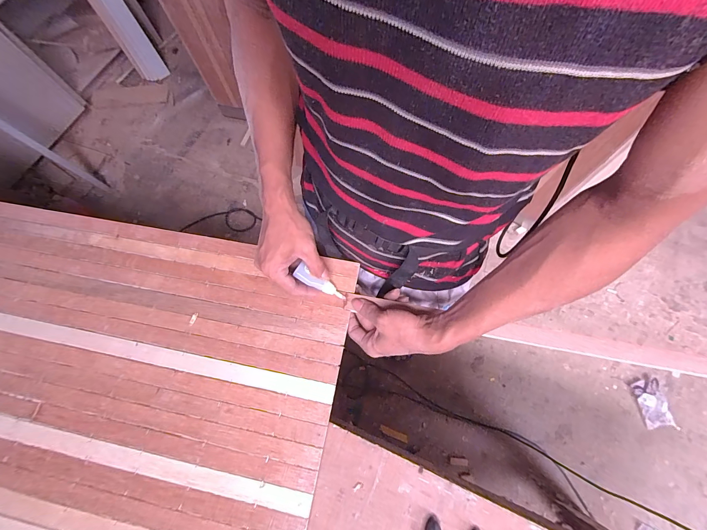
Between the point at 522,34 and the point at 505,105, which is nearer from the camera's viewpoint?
the point at 522,34

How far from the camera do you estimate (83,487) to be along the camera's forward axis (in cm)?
41.1

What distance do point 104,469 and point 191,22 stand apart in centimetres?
145.2

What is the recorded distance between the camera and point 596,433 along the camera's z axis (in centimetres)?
117.9

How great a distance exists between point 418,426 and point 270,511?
0.929m

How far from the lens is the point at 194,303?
1.603 feet

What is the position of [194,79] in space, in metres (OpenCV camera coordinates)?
(-0.947, -1.106, 1.869)

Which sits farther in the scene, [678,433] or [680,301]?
[680,301]

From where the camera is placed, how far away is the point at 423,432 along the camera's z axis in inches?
46.85

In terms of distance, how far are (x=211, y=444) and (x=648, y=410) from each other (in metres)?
1.546

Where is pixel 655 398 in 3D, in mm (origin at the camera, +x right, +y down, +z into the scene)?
(1153, 509, 1197)

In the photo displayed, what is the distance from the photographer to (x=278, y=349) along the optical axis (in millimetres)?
461

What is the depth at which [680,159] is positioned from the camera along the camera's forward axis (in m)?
0.206

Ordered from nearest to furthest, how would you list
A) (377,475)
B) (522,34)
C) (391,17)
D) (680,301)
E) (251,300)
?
(522,34) → (391,17) → (377,475) → (251,300) → (680,301)

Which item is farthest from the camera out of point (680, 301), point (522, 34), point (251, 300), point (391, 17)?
point (680, 301)

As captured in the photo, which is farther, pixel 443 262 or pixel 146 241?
pixel 146 241

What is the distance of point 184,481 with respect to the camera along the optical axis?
0.410m

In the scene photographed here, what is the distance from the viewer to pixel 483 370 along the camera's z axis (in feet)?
4.198

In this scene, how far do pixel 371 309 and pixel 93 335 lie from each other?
0.426 m

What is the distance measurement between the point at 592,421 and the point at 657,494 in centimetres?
29.6

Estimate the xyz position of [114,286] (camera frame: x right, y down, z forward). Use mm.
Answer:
(-382, 34, 501)

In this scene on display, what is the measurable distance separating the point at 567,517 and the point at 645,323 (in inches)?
32.81

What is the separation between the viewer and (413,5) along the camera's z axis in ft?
0.563
